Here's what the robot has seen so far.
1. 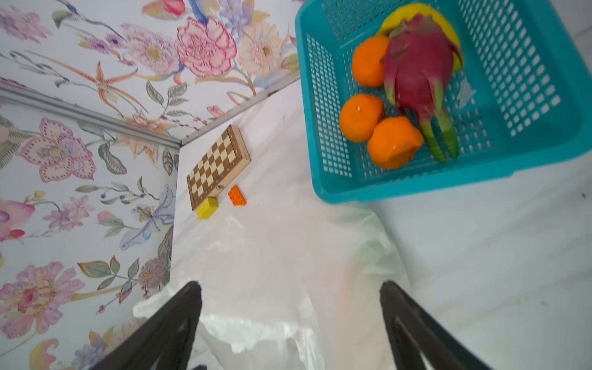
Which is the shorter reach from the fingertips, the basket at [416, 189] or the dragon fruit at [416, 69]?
basket
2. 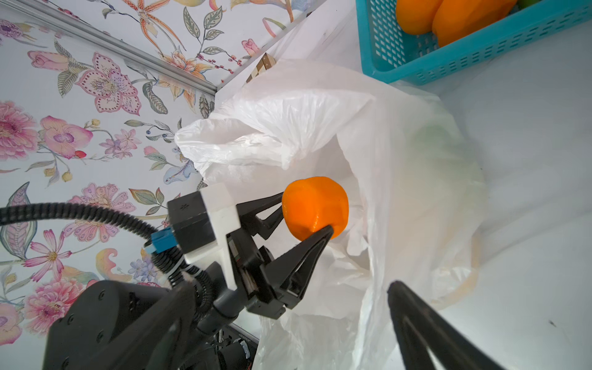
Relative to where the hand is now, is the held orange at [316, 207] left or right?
right
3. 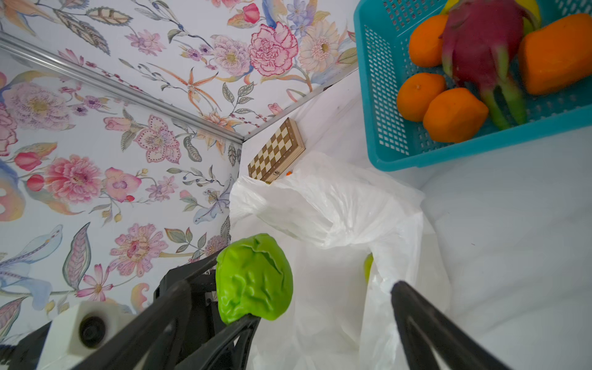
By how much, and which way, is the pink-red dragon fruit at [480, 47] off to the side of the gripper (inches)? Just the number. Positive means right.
+9.9
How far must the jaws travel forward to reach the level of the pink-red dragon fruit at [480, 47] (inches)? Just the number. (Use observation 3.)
9.6
